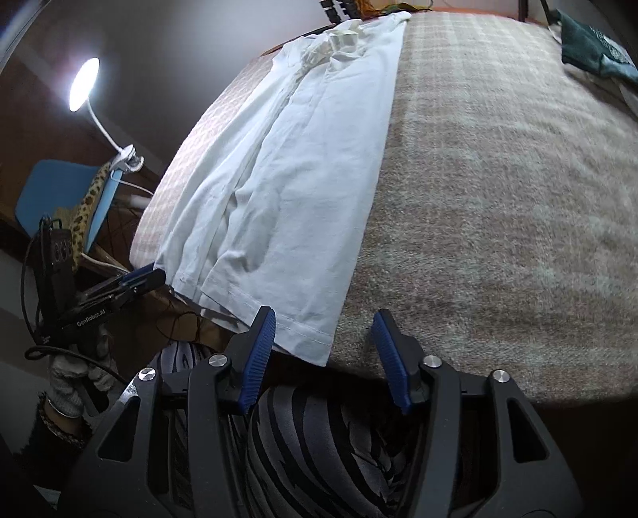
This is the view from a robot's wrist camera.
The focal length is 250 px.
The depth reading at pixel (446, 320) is 0.110 m.
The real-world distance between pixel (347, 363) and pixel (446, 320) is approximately 0.057 m.
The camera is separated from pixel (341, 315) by 0.135 m.
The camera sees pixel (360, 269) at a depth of 0.141 m.
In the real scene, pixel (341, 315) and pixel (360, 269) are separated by 0.029 m, point to point.
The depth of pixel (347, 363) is 0.123 m.
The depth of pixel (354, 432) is 0.131 m.
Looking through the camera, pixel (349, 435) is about 0.128 m away.
